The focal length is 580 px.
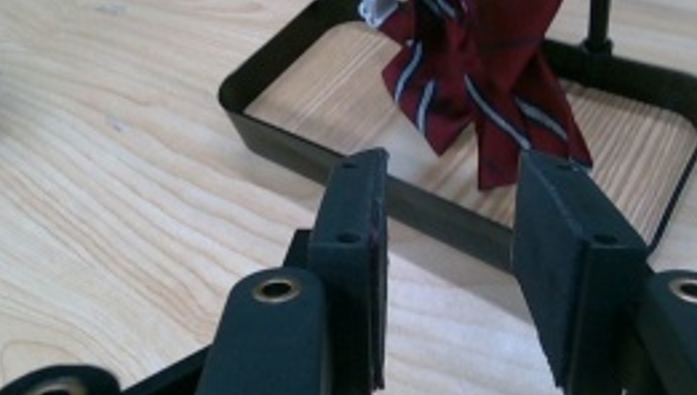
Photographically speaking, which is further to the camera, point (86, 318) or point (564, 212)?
point (86, 318)

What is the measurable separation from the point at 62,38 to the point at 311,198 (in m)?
0.248

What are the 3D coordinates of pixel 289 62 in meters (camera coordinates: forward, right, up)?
(0.302, -0.030, 0.070)

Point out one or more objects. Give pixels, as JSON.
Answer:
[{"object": "bow tie", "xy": [482, 30]}]

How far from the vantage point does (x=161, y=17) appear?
38.8 cm

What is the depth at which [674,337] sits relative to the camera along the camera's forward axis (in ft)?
0.194

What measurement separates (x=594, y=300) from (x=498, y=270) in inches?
5.69

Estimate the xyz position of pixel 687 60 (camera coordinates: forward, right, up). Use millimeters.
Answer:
(254, 158, 64)

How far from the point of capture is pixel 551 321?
0.273ft

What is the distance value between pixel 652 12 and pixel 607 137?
101 millimetres

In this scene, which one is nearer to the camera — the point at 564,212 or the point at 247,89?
the point at 564,212

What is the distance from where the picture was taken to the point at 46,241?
28.4cm

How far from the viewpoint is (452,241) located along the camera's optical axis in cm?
22.1

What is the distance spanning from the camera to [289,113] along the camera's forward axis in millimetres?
283

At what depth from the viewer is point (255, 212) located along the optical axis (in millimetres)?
263

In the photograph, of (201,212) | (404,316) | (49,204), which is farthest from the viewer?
(49,204)

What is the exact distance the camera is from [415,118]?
9.94 inches

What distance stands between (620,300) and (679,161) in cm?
17.0
